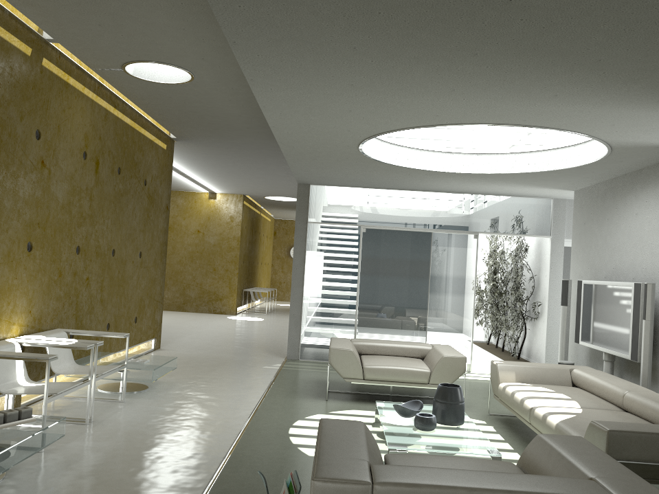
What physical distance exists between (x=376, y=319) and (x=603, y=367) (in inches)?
135

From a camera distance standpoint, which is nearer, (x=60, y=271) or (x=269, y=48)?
(x=269, y=48)

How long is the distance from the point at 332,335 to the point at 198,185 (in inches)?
289

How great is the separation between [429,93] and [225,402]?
3679 millimetres

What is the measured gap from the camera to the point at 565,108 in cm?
452

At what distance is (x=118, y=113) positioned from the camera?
727 centimetres

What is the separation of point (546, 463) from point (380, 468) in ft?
3.36

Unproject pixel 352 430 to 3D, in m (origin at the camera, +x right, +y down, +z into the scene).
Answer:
(0.12, 0.96, 3.20)

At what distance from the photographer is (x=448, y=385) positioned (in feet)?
17.0

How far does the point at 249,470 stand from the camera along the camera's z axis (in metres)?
4.16

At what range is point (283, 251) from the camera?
24476 mm

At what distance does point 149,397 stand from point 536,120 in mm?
4490

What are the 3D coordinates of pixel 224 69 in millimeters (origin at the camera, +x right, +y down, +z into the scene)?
(-1031, -1736, 5969)

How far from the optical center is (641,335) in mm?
5960

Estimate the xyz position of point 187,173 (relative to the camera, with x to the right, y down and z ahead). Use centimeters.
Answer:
(-309, -160, 1325)

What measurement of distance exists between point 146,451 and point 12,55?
3324mm

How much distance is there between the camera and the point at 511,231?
9313 mm

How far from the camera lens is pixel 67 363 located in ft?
18.4

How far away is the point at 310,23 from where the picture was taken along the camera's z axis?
10.5 feet

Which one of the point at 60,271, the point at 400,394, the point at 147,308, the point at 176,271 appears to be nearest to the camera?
the point at 60,271

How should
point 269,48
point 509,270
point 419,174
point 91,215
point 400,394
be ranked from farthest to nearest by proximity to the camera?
point 509,270, point 419,174, point 400,394, point 91,215, point 269,48

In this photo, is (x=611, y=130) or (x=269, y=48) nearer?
(x=269, y=48)

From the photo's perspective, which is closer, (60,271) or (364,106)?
(364,106)
